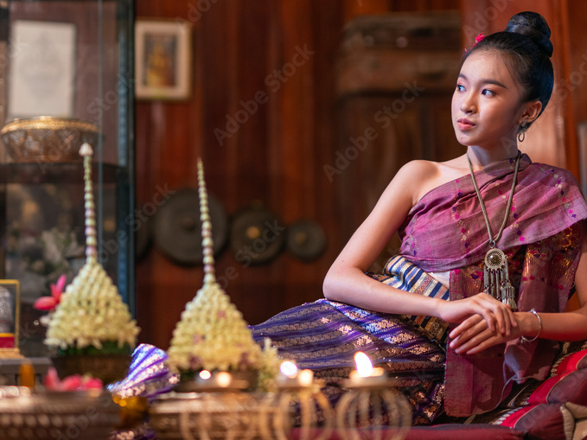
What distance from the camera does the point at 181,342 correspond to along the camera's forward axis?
1.28 meters

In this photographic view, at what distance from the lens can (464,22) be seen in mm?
4137

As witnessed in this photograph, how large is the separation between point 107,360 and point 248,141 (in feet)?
15.1

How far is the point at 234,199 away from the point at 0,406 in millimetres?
4618

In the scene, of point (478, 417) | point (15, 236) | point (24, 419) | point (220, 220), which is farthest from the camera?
point (220, 220)

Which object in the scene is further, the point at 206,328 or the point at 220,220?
the point at 220,220

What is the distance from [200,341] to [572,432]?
893mm

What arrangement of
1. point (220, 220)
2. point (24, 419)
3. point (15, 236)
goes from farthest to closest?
point (220, 220) > point (15, 236) > point (24, 419)

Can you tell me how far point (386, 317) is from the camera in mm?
2153

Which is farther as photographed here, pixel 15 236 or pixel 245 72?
pixel 245 72

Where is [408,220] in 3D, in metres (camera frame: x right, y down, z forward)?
(0.30, 0.00, 2.30)

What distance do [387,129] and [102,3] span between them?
259 centimetres

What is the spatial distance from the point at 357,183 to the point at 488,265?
3742 millimetres

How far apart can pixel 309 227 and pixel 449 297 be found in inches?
145

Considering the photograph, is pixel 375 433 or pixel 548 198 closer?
pixel 375 433

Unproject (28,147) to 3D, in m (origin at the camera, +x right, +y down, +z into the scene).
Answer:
(-1.00, -0.28, 3.43)

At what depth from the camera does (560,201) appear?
2150 mm

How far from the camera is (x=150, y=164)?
5.70 m

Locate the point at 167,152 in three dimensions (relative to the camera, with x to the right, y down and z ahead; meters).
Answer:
(-0.80, -0.43, 5.72)

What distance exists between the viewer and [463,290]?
2.09 m

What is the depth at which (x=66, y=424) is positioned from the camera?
3.86 ft

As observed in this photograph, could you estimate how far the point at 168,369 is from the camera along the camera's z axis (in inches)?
68.8

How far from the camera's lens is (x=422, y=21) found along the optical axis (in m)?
5.77
